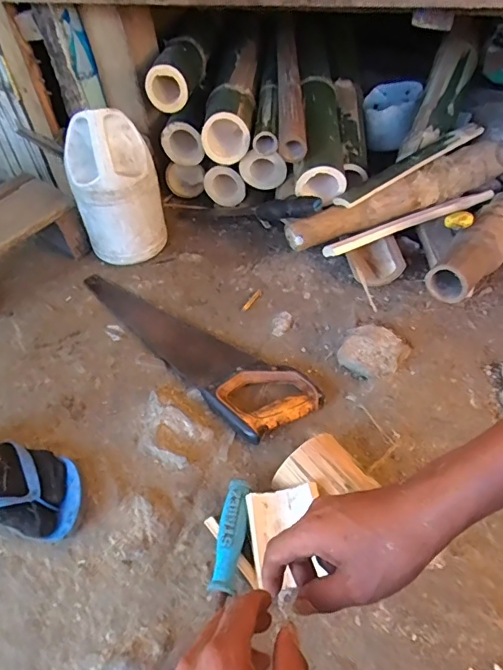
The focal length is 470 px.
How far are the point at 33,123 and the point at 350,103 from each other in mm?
705

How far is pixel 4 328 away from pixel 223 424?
47.6 cm

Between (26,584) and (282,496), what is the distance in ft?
1.070

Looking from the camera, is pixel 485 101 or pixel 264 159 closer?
pixel 264 159

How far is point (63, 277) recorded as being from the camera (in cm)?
94.7

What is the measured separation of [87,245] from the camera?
3.155 ft

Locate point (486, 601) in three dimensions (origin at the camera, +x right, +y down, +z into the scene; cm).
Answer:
(25.0, 28.3, 50.2)

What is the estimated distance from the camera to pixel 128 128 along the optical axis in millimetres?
818

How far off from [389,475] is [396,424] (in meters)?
0.075

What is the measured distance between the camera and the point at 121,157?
0.829 meters

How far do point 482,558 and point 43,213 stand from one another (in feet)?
2.898

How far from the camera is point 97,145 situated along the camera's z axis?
783mm

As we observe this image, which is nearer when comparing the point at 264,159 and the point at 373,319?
the point at 373,319

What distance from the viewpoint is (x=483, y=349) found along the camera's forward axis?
0.746 metres

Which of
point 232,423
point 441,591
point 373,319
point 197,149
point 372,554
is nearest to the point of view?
point 372,554

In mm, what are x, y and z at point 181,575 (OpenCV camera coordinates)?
(-82, 282, 554)

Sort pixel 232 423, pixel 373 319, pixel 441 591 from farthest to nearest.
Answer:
pixel 373 319
pixel 232 423
pixel 441 591

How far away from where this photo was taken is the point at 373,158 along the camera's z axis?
3.600 ft

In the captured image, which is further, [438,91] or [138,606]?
[438,91]

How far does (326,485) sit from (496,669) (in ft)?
0.764

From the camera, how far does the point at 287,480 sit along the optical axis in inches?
23.11

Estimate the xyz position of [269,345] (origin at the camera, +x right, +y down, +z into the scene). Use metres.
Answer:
(0.030, 0.017, 0.800)

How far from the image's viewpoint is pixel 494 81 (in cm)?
106.8
